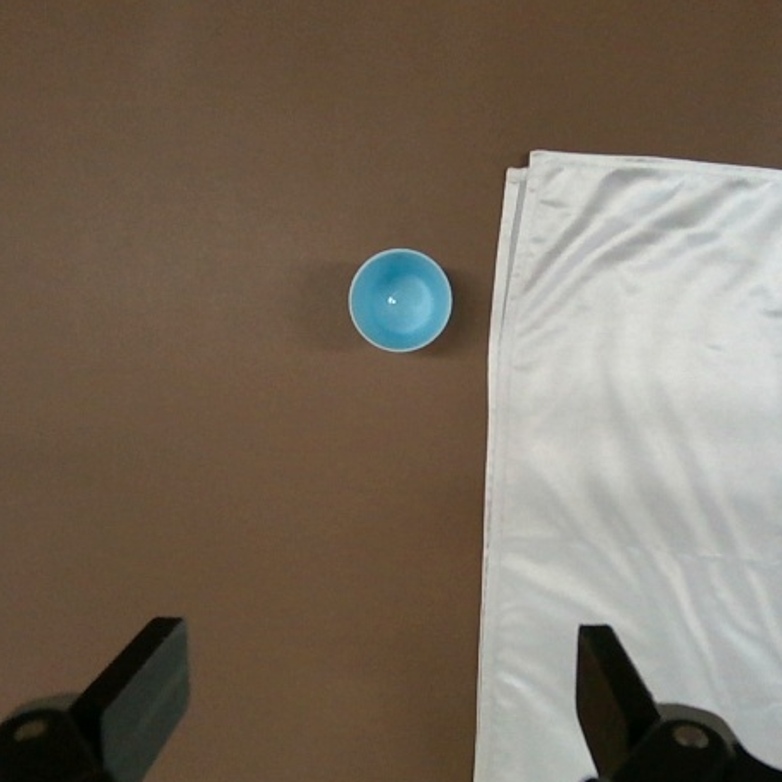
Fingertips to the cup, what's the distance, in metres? The distance from the fingertips to the cup is 0.436 m.
